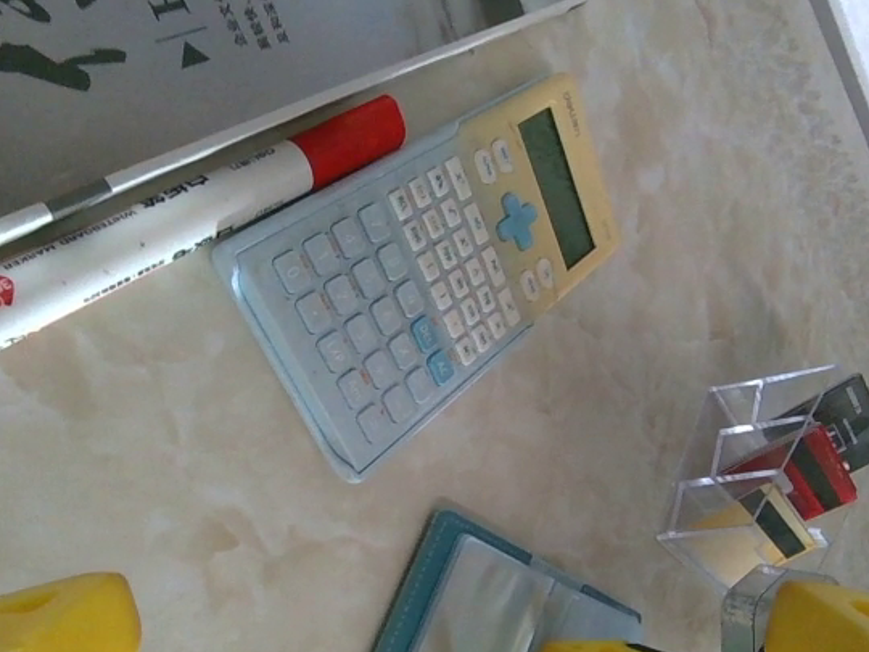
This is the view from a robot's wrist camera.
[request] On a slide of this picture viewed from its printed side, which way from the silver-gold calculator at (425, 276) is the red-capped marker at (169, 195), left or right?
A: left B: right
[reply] A
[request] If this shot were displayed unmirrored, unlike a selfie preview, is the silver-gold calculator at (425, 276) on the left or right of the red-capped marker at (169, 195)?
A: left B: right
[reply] B
